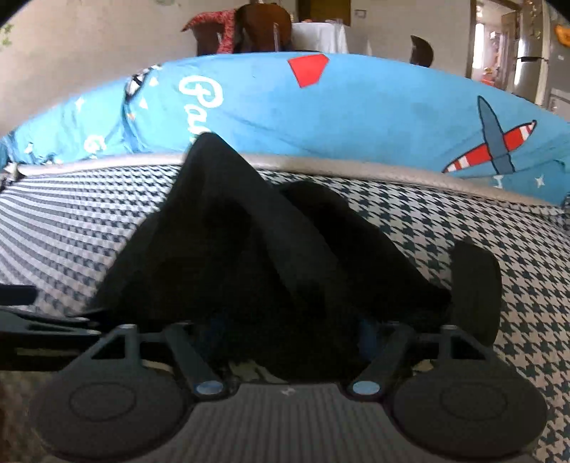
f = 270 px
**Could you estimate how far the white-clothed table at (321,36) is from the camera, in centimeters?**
129.5 centimeters from the camera.

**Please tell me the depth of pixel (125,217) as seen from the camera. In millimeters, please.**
Estimated at 297 millimeters.

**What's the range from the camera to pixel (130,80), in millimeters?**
The depth is 369 millimeters.

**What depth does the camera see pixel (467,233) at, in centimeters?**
Roughly 24.7 centimeters from the viewpoint.

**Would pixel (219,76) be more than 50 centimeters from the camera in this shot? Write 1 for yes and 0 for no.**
0

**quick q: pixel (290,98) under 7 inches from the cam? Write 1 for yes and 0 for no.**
0

